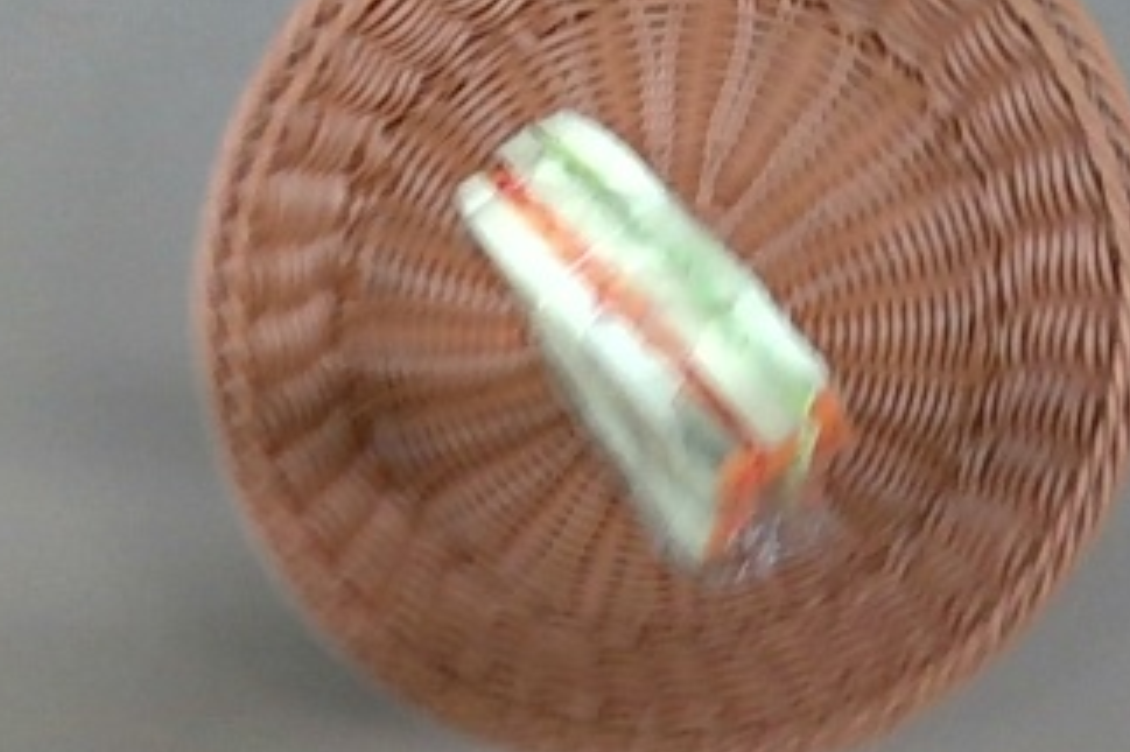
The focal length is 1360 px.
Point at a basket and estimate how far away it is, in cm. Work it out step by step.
Position in the image: (963, 152)
Endpoints: (268, 62), (1096, 522)
Apparent size = sqrt((1096 - 268)^2 + (522 - 62)^2) = 947 px
Actual size: about 28.7 cm
Depth = focal length * actual size / apparent size = 1360 * 28.7 / 947 = 41.2 cm
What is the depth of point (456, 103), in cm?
43.3
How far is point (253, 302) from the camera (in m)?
0.420
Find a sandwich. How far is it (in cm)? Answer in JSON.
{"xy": [648, 330], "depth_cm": 36.6}
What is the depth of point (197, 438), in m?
0.481
